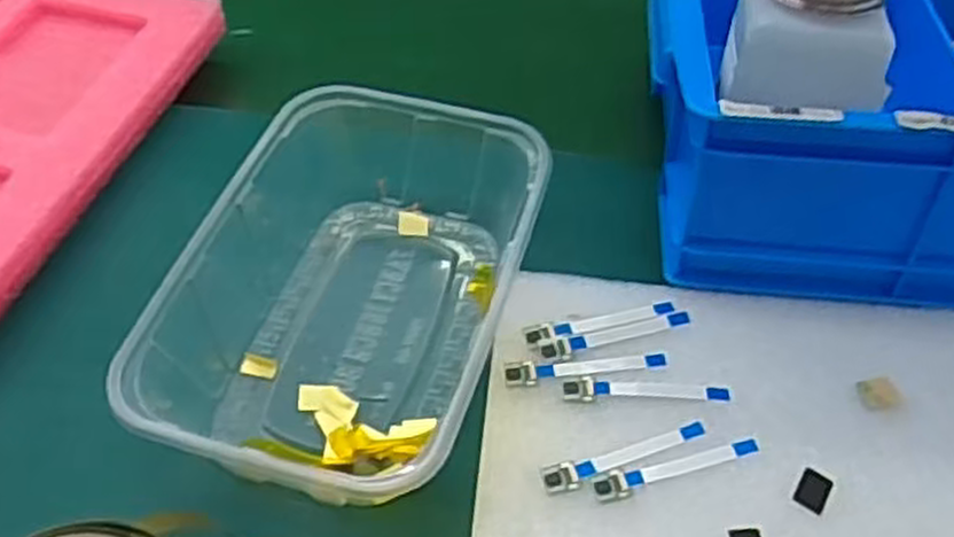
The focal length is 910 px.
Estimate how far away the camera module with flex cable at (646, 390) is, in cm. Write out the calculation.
Endpoints: (561, 389), (730, 391)
True span ≈ 6.1 cm
Span in the image = sqrt((730 - 561)^2 + (391 - 389)^2) = 169 px
Depth = focal length * true span / span in the image = 910 * 6.1 / 169 = 32.8 cm
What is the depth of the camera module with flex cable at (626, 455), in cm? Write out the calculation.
Endpoints: (543, 484), (704, 433)
True span ≈ 5.8 cm
Span in the image = sqrt((704 - 543)^2 + (484 - 433)^2) = 169 px
Depth = focal length * true span / span in the image = 910 * 5.8 / 169 = 31.2 cm
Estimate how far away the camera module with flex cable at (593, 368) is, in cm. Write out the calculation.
Endpoints: (503, 376), (667, 364)
True span ≈ 6.0 cm
Span in the image = sqrt((667 - 503)^2 + (376 - 364)^2) = 164 px
Depth = focal length * true span / span in the image = 910 * 6.0 / 164 = 33.3 cm
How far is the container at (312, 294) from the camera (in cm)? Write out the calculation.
Endpoints: (408, 95), (258, 482)
True span ≈ 15.7 cm
Span in the image = sqrt((408 - 258)^2 + (482 - 95)^2) = 415 px
Depth = focal length * true span / span in the image = 910 * 15.7 / 415 = 34.4 cm
